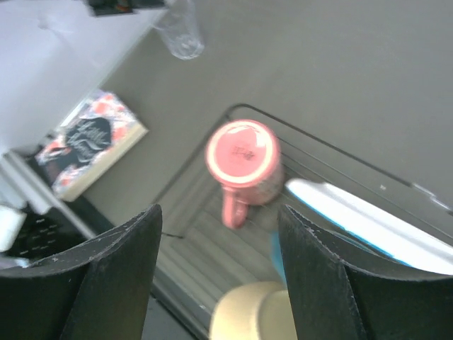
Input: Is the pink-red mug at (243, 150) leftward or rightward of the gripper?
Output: Right
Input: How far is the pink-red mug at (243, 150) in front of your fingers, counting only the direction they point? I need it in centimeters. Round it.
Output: 15 cm
